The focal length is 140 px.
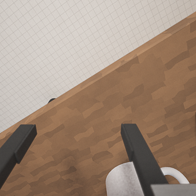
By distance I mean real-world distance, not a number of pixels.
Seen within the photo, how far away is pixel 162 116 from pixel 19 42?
990mm

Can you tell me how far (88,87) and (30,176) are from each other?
17.3cm

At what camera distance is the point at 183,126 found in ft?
0.65

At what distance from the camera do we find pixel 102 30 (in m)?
0.89

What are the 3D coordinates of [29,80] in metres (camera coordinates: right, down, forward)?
(-0.489, -0.126, 0.983)

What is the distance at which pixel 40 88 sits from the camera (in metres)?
1.01

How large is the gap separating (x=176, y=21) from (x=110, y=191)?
105.8cm

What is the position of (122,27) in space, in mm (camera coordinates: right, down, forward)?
(154, -454, 893)

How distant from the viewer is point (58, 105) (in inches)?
6.85

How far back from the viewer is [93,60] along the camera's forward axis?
0.96 meters

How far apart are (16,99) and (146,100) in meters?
1.08

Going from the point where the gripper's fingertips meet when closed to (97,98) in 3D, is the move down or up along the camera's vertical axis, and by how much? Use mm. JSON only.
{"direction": "up", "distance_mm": 24}

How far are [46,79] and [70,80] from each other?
0.17 m

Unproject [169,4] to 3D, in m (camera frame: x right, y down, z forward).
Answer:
(0.441, -0.573, 0.865)

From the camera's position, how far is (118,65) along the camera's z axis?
0.16m

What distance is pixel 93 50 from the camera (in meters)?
0.94

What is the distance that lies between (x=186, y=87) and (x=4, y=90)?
1138 mm

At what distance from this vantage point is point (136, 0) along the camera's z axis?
84.4cm

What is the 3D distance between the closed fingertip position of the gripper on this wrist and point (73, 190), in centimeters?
18.3

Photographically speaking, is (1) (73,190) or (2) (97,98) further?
(1) (73,190)

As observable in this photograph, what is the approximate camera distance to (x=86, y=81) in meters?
0.18
